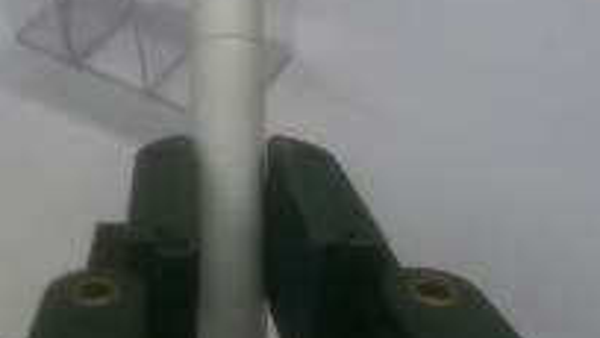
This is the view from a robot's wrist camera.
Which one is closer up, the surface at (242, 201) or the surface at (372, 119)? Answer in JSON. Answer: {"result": "surface at (242, 201)"}
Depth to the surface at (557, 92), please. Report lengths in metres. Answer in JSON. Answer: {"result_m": 0.289}
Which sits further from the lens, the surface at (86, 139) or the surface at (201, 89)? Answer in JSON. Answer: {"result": "surface at (86, 139)"}
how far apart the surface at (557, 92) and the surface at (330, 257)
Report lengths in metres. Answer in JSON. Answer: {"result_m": 0.245}
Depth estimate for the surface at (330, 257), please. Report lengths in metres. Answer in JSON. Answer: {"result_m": 0.070}
